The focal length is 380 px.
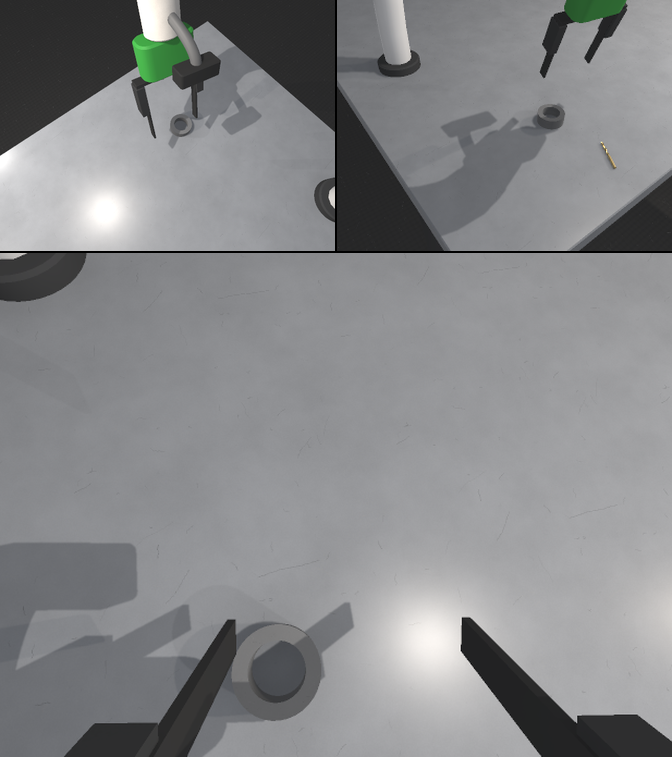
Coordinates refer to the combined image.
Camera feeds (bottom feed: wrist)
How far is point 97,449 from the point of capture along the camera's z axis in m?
0.26

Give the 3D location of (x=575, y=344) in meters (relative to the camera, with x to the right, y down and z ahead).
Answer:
(0.197, -0.132, 0.316)

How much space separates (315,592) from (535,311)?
29.5 centimetres

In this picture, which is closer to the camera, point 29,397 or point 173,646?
point 173,646

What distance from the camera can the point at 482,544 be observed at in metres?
0.26

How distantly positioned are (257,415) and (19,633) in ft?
0.64

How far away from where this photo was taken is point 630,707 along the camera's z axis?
0.24 metres

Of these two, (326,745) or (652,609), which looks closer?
(326,745)

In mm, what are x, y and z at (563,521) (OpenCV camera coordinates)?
(161, 12, 272)

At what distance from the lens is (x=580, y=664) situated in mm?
246

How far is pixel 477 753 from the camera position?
0.744 feet

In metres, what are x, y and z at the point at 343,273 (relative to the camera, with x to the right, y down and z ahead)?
(0.006, -0.191, 0.317)

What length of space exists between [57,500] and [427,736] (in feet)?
0.90

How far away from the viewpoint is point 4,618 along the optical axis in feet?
0.74

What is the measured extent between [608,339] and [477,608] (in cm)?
25.6

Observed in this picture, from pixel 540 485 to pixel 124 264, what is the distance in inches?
14.25

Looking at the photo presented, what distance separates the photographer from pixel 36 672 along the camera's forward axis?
219 mm

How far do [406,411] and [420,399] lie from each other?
0.02 m

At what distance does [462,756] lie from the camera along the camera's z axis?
0.23 m

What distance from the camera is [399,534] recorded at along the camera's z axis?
0.851 ft
